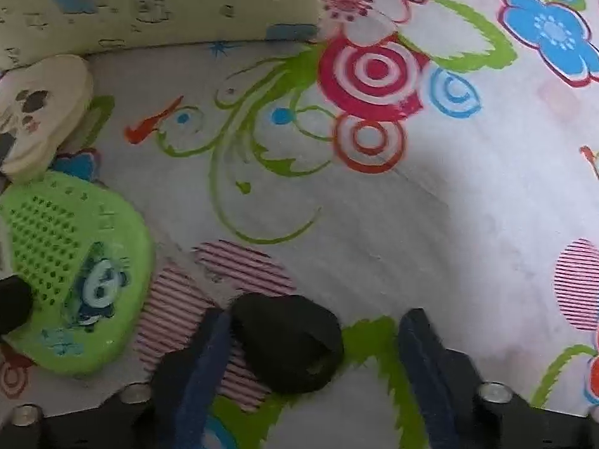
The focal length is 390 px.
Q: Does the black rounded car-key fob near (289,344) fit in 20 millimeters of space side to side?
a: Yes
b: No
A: b
